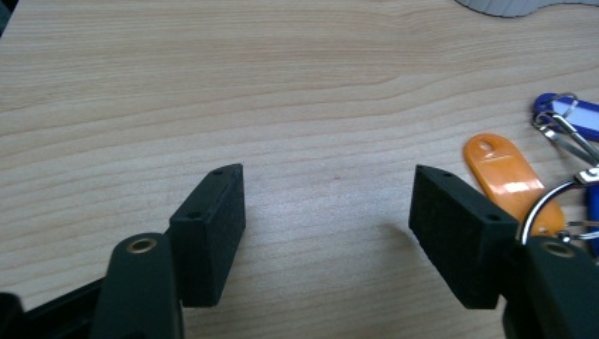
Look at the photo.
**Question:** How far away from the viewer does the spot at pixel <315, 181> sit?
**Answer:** 4.7 in.

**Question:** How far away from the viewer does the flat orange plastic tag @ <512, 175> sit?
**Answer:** 4.8 in.

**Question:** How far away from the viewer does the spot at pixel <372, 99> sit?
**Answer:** 5.5 in.

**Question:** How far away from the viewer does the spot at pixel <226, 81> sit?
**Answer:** 5.5 in.

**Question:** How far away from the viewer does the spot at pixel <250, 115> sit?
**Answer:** 5.2 in.

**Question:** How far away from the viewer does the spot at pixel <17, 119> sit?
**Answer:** 4.9 in.

